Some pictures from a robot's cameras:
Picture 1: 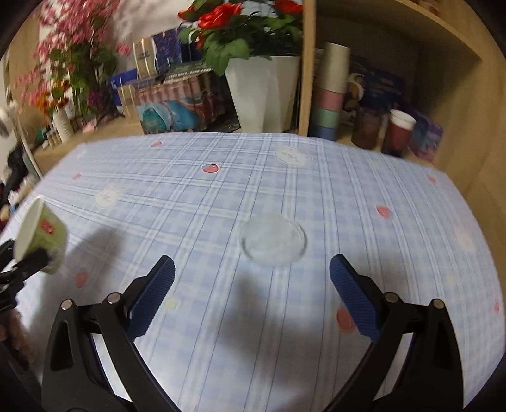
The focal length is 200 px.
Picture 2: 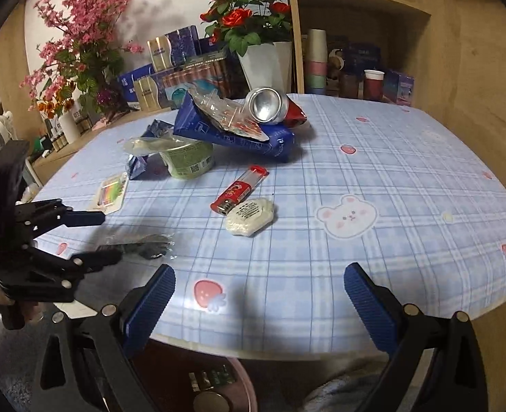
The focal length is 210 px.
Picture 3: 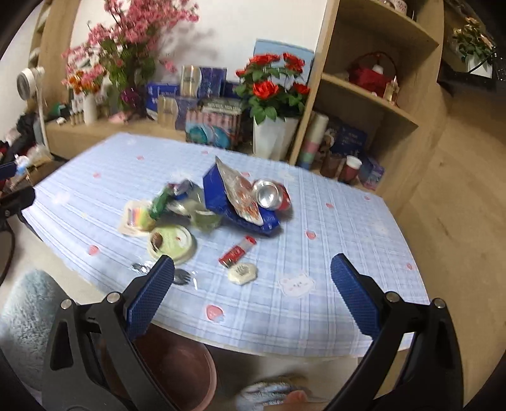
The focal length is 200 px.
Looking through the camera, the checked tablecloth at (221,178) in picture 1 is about 28 cm away.
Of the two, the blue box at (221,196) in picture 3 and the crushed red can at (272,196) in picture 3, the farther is the crushed red can.
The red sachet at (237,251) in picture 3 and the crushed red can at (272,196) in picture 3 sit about 13 cm from each other.
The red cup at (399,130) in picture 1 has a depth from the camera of 33 cm.
